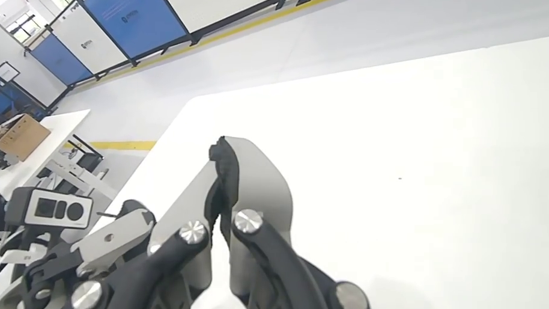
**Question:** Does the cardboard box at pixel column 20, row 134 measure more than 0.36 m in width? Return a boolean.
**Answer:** false

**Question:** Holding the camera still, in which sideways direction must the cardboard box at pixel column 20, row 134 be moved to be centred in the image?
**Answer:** right

